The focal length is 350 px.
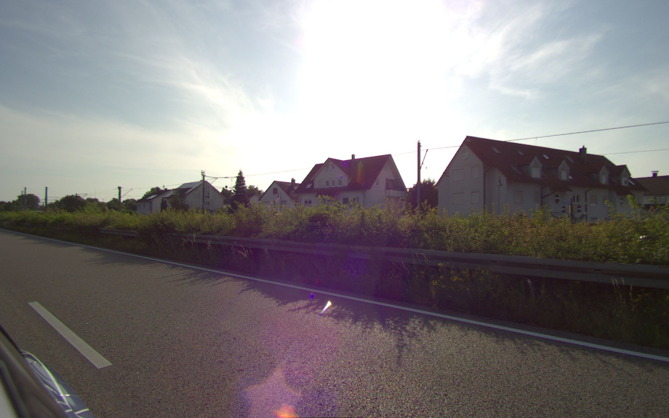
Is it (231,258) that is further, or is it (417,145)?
(417,145)

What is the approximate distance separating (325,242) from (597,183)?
49.5 metres

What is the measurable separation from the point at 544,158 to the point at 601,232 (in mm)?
45263

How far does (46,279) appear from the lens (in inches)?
321

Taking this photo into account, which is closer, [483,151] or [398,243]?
[398,243]

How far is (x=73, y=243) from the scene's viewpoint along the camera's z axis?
62.7 ft

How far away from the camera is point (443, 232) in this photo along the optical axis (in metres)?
7.15

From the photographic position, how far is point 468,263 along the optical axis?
5.72 metres

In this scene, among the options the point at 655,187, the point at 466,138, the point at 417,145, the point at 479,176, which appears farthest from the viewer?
the point at 655,187

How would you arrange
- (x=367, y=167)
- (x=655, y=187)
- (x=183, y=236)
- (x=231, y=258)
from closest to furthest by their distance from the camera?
1. (x=231, y=258)
2. (x=183, y=236)
3. (x=367, y=167)
4. (x=655, y=187)

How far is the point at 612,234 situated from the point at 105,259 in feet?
44.5

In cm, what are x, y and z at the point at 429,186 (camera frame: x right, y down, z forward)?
(1559, -327, 5391)

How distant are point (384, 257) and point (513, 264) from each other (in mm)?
2250

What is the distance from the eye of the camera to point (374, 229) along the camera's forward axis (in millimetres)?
7119

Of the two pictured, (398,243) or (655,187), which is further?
(655,187)

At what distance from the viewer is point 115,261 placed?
11186 mm

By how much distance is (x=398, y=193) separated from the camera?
55.2 meters

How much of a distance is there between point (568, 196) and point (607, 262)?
146ft

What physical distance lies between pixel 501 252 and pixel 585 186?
46158mm

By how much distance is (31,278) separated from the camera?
8196 mm

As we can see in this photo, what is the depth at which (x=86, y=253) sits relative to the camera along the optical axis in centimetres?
1375

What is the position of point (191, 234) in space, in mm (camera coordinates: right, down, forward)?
(-4891, 913, 12363)

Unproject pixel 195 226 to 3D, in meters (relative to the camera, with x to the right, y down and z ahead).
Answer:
(-4.98, 0.69, 12.99)
